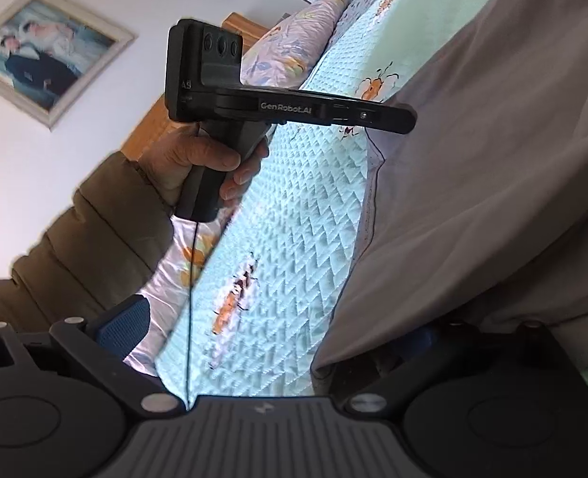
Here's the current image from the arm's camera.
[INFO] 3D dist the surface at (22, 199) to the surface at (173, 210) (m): 1.5
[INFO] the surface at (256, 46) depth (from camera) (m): 1.4
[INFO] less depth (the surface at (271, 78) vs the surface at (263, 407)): surface at (263, 407)
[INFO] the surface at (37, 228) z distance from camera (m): 1.3
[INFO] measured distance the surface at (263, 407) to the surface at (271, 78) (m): 1.2
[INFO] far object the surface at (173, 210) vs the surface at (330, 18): surface at (330, 18)
